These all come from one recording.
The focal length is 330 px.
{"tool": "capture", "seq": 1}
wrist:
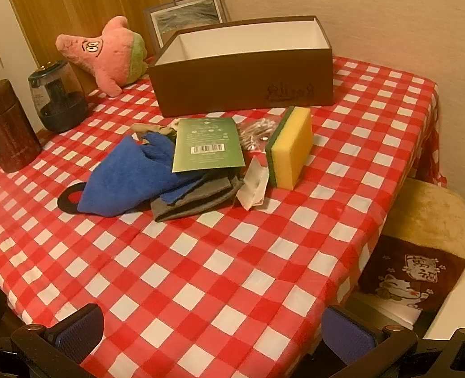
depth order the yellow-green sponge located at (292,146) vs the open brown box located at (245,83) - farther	open brown box
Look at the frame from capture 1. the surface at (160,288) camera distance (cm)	36.6
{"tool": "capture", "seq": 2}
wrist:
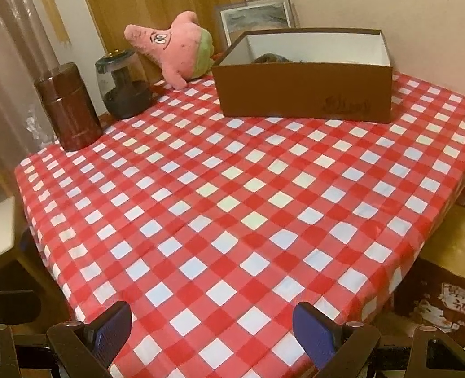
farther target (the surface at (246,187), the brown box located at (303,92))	brown box located at (303,92)
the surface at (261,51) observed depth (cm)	81.1
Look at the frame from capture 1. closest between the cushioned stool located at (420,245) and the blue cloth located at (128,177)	blue cloth
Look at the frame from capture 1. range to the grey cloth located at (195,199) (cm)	43.4
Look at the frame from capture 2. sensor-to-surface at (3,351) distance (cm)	6.0
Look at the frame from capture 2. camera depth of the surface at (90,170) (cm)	64.9
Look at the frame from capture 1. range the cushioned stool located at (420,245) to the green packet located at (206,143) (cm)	45.8
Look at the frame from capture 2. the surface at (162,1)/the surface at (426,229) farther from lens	surface at (162,1)
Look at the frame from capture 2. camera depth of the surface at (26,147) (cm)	150.5
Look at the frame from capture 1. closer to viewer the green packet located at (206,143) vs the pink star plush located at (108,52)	green packet
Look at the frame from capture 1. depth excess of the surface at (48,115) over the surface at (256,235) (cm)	28.5
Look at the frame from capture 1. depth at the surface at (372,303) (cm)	74.2
